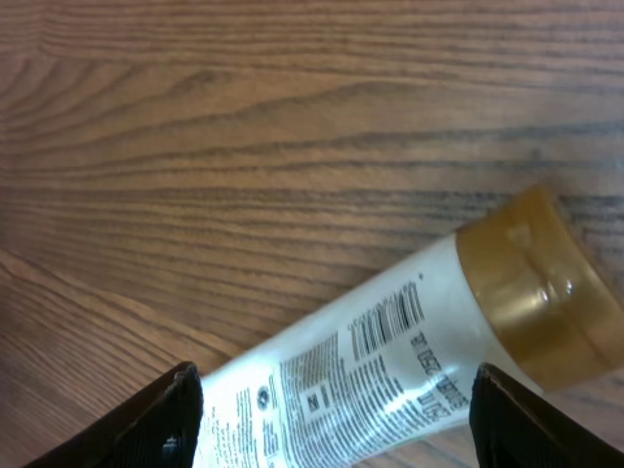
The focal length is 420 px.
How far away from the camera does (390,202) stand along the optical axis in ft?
0.514

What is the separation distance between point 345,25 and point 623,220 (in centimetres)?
12.0

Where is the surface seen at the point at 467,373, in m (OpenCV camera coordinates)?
(0.039, 0.035, 0.104)

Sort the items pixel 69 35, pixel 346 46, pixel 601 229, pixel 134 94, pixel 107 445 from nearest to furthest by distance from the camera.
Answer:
1. pixel 107 445
2. pixel 601 229
3. pixel 346 46
4. pixel 134 94
5. pixel 69 35

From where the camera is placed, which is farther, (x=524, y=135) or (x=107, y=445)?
(x=524, y=135)

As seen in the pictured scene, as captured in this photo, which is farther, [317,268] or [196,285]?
[196,285]

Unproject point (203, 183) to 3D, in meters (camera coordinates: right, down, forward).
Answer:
(-0.050, -0.023, 0.200)

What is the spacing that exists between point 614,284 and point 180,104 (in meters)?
0.192

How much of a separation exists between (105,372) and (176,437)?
0.181 metres

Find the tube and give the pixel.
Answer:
(364, 351)

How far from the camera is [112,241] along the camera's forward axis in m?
0.232

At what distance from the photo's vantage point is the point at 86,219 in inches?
9.51

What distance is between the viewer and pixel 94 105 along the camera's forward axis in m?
0.236

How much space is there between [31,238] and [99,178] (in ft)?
0.239

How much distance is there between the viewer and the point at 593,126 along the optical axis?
125 mm

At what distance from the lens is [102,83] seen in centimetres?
23.2

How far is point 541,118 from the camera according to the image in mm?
132

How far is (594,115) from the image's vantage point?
12.4cm
